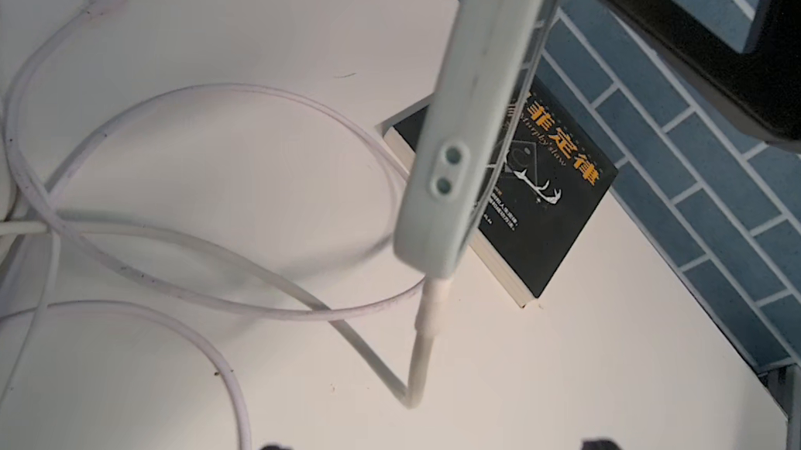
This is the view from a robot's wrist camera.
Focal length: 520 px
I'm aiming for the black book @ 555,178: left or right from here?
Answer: right
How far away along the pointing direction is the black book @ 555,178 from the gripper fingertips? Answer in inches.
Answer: 12.0 inches
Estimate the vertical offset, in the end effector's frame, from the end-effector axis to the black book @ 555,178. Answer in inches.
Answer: 4.8 inches down
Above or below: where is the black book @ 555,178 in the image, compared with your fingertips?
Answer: above
